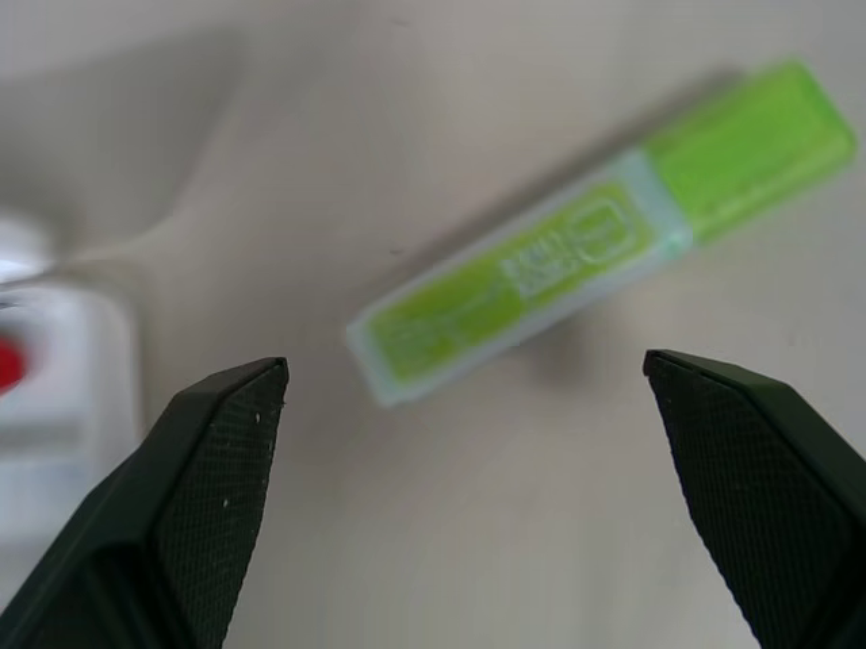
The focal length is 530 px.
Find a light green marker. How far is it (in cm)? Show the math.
Pixel: (596, 256)
Opposite edges: (363, 369), (831, 102)
Size in the image = sqrt((831 - 363)**2 + (369 - 102)**2) = 539 px
Real size ~ 10.4 cm
Distance = focal length * real size / size in the image = 530 * 10.4 / 539 = 10.2 cm
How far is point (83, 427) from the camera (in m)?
0.127
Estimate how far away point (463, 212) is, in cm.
12.2
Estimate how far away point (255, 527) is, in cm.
8.5
